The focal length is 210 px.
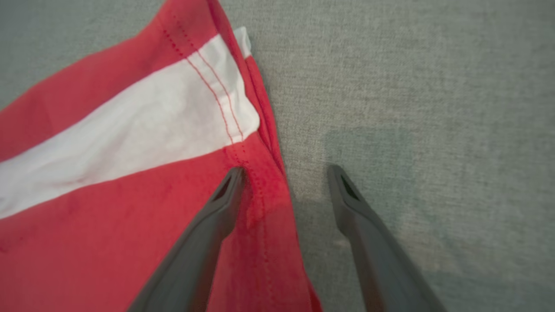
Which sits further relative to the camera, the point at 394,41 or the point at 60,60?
the point at 60,60

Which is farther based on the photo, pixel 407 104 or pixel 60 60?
pixel 60 60

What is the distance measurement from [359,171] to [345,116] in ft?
0.087

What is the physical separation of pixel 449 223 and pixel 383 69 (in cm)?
7.3

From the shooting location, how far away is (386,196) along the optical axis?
0.093m

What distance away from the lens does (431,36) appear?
0.099 meters

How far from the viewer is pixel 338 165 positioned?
99mm

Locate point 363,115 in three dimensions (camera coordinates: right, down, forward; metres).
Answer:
(0.039, -0.019, 0.099)

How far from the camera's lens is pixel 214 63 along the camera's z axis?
0.112 metres

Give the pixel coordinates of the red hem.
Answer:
(259, 190)

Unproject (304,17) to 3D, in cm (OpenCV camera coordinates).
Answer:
(1.4, -7.4, 11.3)

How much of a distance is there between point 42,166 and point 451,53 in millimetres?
242

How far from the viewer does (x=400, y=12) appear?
0.104 metres

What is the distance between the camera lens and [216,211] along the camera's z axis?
8.1cm

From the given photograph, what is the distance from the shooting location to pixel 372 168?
96mm

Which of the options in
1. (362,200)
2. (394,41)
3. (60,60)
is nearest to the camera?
(362,200)

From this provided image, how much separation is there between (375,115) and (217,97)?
0.255 ft

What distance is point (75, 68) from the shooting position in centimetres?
13.5
